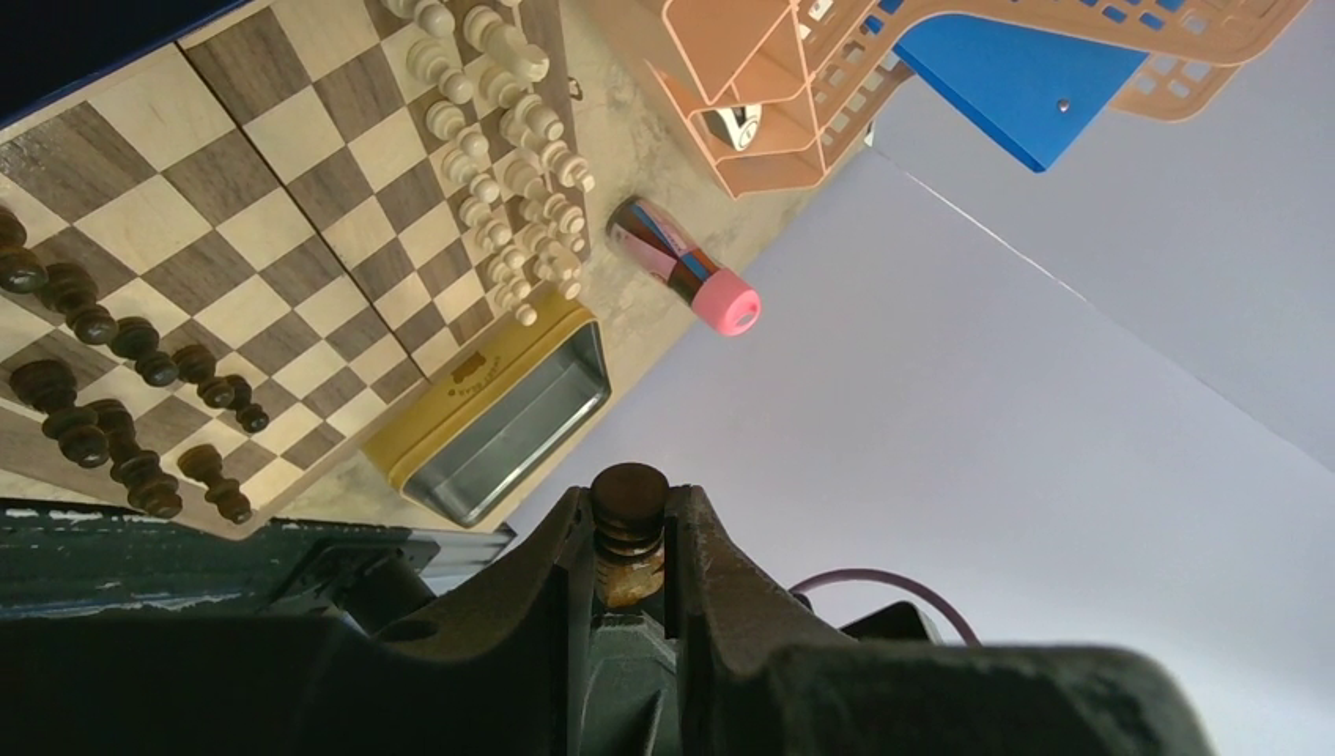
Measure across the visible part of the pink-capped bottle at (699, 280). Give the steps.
Actual span ≈ 13.7 cm
Opposite edges: (617, 208), (751, 325)
Span in pixels = √((751 - 617)² + (325 - 208)²) = 178 px
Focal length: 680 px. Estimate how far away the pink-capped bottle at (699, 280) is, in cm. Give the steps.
Depth = focal length × actual span / span in pixels = 680 × 13.7 / 178 = 52.3 cm
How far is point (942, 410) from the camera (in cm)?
85.8
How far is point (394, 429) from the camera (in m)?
0.442
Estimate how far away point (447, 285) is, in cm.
38.1
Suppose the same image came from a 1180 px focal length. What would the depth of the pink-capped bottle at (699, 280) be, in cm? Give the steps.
Depth = focal length × actual span / span in pixels = 1180 × 13.7 / 178 = 90.8 cm
